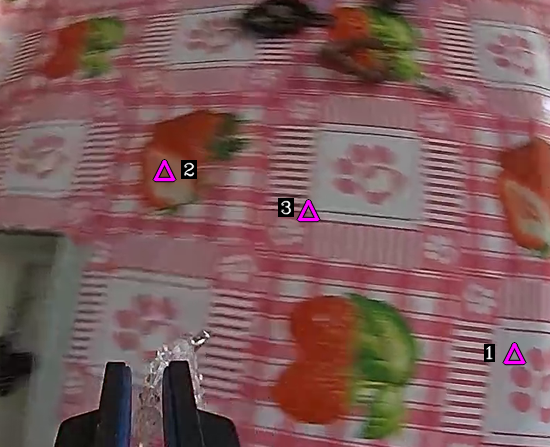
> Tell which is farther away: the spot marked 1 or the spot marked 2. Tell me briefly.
The spot marked 2 is the more distant one.
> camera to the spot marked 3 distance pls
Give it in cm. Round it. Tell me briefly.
Looks like 31 cm.
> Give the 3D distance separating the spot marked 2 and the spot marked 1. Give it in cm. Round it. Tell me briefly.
Around 26 cm, point to point.
